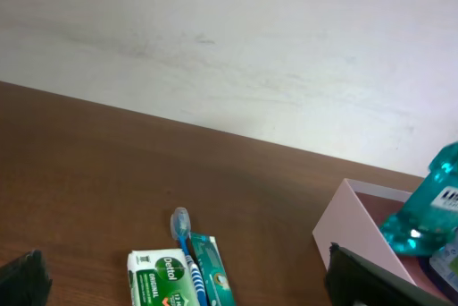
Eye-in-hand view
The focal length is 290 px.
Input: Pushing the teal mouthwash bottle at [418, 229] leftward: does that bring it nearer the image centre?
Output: yes
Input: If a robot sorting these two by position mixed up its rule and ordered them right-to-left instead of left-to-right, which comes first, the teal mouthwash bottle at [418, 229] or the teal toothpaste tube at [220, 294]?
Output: the teal mouthwash bottle
